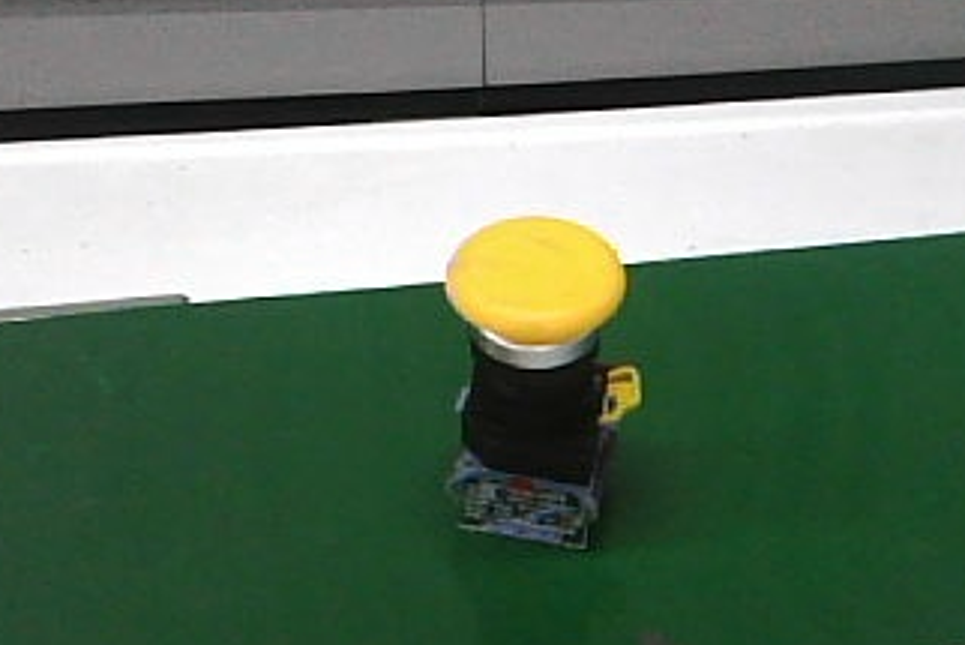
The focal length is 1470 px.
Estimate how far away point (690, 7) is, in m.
0.589
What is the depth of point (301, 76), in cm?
58.0
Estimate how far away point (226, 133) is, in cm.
58.0
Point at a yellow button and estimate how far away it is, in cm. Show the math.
Position in the image: (537, 280)
Edge pixels: (448, 280), (624, 280)
Apparent span = 624 − 448 = 176 px
Real span ≈ 3.8 cm
Distance from the camera = focal length × real span / apparent span = 1470 × 3.8 / 176 = 31.7 cm
